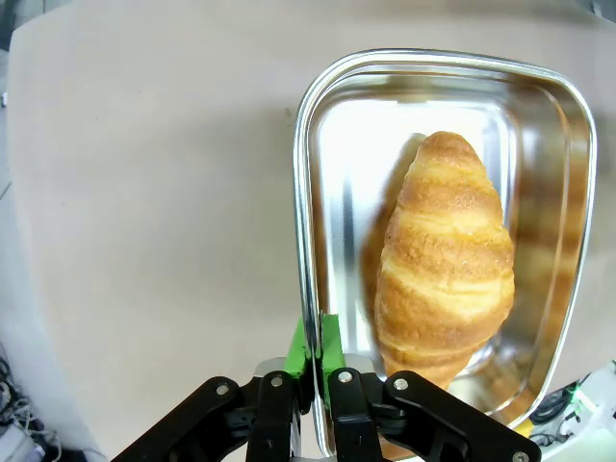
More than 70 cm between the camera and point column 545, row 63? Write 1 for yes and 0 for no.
0

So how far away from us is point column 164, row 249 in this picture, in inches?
About 12.7 in.

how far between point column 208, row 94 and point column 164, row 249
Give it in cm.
About 15.5 cm.

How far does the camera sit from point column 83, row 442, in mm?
About 1239 mm.

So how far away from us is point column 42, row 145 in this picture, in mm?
About 284 mm.

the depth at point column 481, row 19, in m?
About 0.308 m.

